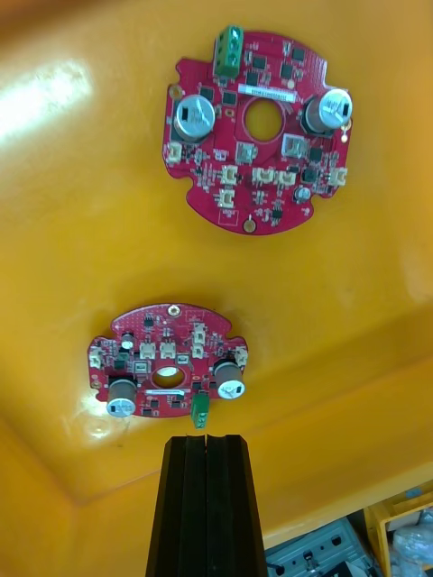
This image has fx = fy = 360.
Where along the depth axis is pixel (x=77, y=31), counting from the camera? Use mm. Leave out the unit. 147
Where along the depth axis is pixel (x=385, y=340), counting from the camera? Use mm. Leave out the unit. 239
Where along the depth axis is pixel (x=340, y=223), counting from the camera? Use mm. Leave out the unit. 201
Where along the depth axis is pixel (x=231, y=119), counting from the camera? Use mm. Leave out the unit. 163
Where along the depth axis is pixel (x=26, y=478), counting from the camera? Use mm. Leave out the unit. 220
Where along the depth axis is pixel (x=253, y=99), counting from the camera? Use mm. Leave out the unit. 164
